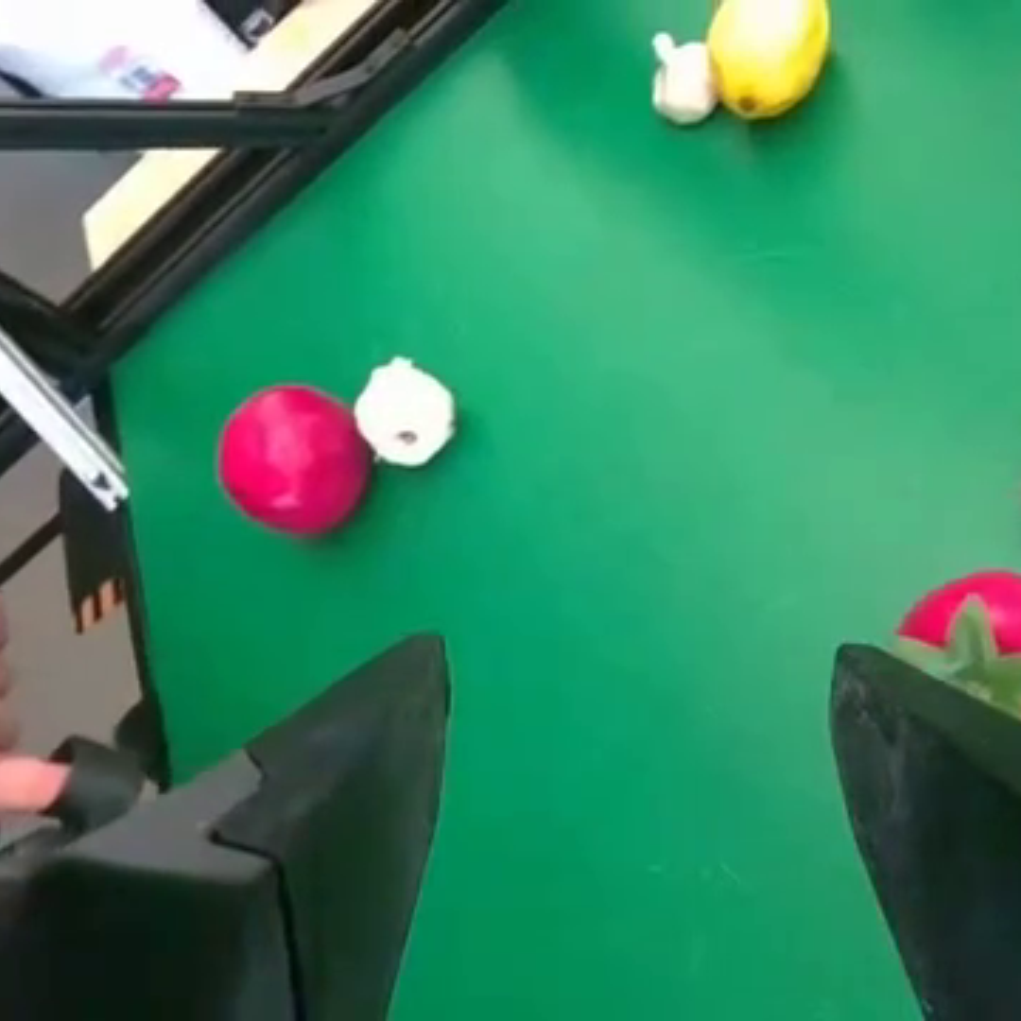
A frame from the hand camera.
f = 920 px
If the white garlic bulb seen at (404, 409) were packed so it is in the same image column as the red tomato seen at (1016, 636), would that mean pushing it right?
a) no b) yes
b
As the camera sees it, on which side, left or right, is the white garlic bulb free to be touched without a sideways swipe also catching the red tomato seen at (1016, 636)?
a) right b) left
b
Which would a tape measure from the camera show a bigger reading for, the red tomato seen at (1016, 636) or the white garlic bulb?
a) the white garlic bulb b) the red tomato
a
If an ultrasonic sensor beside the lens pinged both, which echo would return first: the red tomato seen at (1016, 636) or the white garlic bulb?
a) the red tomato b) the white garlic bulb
a
